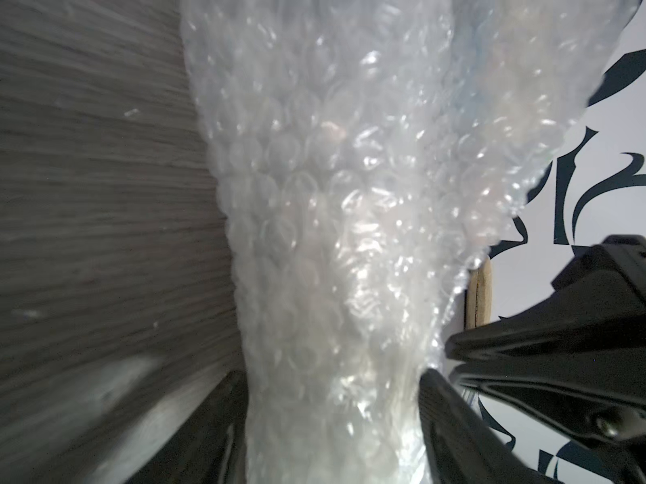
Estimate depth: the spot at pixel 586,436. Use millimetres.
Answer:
125 millimeters
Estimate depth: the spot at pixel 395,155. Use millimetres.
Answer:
72 millimeters
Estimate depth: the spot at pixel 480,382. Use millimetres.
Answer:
125 millimeters
